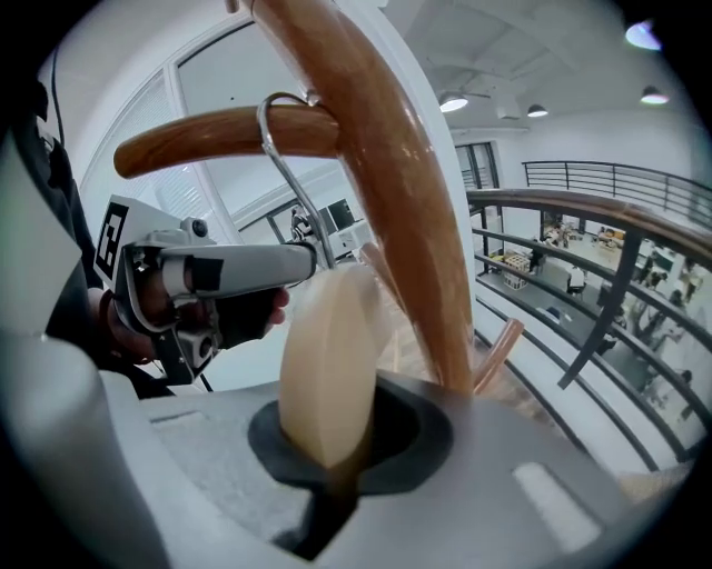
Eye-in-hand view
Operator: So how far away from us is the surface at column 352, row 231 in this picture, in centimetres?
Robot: about 291.0 centimetres
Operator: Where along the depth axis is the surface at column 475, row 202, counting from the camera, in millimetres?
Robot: about 732 millimetres
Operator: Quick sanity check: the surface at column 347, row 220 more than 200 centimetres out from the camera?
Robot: yes
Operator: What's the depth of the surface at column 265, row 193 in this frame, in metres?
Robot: about 2.827 metres
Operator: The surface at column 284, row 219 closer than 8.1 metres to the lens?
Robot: yes
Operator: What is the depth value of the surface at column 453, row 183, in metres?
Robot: about 0.663 metres
